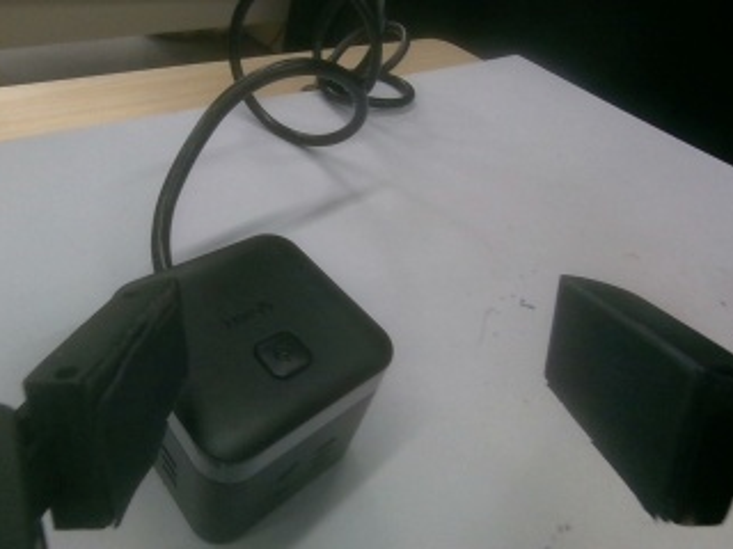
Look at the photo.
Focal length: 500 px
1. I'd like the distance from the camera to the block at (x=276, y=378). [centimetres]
12
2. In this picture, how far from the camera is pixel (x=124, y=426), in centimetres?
6
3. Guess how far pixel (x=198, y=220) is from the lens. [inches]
9
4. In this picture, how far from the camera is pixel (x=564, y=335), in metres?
0.10
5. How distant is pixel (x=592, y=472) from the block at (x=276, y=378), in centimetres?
14
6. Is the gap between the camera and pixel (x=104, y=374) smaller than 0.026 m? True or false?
False
